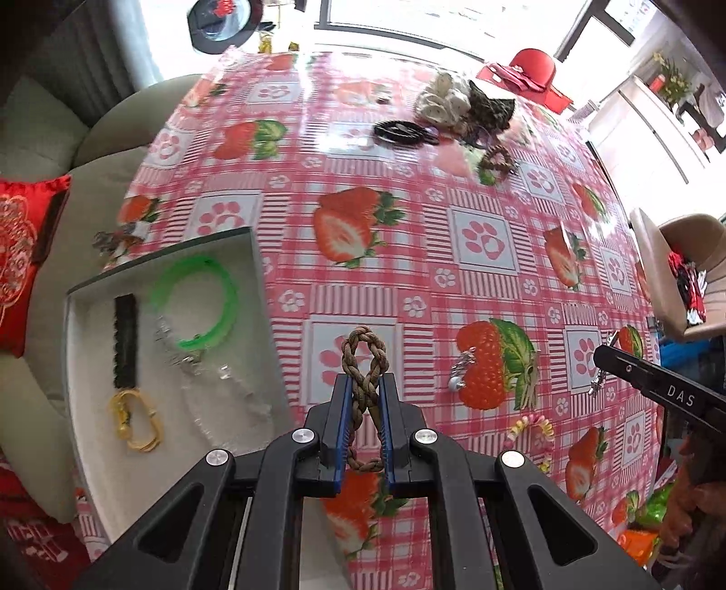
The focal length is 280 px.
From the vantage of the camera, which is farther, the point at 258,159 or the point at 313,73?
the point at 313,73

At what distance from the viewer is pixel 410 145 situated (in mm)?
288

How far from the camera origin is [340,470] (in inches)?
2.78

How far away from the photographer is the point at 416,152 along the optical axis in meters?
0.285

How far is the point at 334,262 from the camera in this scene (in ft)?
0.754

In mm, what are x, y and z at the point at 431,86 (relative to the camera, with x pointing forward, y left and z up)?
(300, -94, 321)

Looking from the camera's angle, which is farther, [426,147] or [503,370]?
[426,147]

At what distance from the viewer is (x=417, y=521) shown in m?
0.176

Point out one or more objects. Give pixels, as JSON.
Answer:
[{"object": "white tray", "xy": [86, 408]}, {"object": "green bangle", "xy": [199, 302]}, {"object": "red hat", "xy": [531, 72]}, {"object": "brown braided cord bracelet", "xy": [363, 358]}, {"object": "red cushion", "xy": [22, 254]}, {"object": "clear bead bracelet", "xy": [218, 386]}]

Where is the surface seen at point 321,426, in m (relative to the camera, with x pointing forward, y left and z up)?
(0.087, 0.015, -0.039)

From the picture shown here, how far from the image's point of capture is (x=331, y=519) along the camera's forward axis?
169 mm

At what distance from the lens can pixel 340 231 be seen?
0.786 feet

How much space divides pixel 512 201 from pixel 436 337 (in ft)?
0.665

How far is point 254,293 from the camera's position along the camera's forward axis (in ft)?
0.672

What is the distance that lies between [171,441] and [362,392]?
0.169 metres

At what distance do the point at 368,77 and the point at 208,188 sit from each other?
0.314 metres

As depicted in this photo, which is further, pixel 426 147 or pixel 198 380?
pixel 426 147
